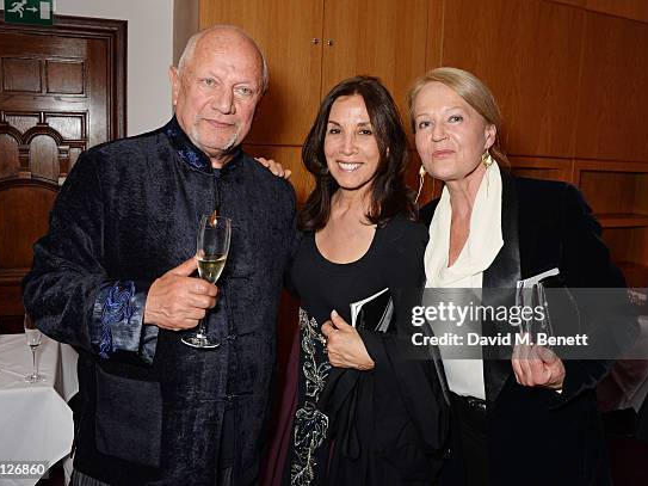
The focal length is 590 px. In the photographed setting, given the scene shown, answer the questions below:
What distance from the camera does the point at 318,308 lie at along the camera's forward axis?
171 centimetres

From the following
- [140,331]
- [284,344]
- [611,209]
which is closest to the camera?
[140,331]

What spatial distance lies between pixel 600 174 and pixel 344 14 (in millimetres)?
2770

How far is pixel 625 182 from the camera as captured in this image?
4722 millimetres

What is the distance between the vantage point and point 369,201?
183 cm

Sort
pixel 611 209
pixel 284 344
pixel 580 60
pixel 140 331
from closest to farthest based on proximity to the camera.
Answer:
pixel 140 331 < pixel 284 344 < pixel 580 60 < pixel 611 209

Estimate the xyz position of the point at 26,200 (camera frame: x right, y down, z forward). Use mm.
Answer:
(-1834, -265, 3677)

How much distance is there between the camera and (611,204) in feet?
15.4

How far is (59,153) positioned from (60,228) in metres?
2.56

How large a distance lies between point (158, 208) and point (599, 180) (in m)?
4.12

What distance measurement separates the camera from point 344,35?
9.52 ft

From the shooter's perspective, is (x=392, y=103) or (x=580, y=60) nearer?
(x=392, y=103)

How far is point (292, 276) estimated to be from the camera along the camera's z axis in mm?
1773

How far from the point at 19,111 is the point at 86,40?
0.58 m

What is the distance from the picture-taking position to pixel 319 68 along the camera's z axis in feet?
9.42

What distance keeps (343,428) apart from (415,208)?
69 centimetres

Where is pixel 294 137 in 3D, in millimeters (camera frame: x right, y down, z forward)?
(-146, -513, 2895)

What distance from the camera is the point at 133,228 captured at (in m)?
1.41

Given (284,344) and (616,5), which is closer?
(284,344)

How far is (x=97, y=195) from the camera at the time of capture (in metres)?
1.40

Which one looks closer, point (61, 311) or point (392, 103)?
point (61, 311)

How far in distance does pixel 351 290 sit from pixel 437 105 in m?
0.56

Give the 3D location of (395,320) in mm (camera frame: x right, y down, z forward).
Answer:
(202, 219, 1669)
